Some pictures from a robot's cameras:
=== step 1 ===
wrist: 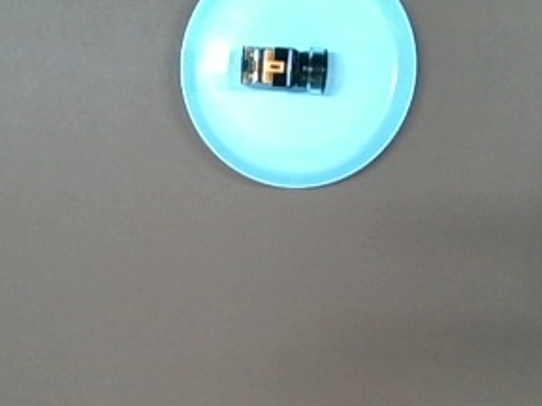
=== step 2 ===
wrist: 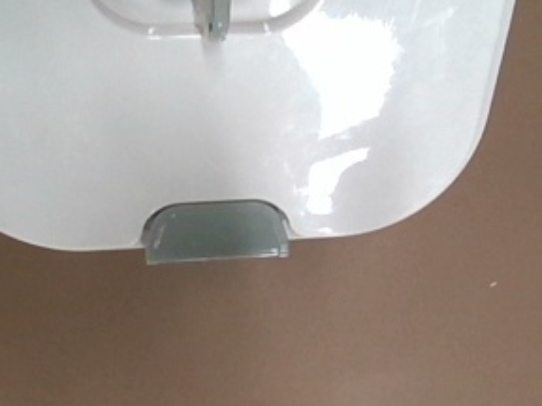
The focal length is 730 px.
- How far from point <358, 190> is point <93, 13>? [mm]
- Roughly 133 mm in a straight line.
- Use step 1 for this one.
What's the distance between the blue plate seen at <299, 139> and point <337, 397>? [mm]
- Around 228 mm, point to point.
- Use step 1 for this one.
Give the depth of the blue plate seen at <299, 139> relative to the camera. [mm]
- I'd estimate 607 mm.
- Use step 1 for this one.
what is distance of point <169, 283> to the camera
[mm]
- Point <169, 283> sits about 629 mm away.
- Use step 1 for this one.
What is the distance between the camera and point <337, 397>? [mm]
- Maybe 635 mm.
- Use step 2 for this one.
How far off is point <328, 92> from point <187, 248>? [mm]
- Close to 91 mm.
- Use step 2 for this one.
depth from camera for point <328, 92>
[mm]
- I'd estimate 299 mm.
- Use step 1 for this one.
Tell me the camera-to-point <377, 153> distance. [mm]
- It's 600 mm away.
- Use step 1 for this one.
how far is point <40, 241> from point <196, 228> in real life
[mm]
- Estimated: 137 mm.
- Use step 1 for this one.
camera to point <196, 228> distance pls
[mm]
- Approximately 623 mm.
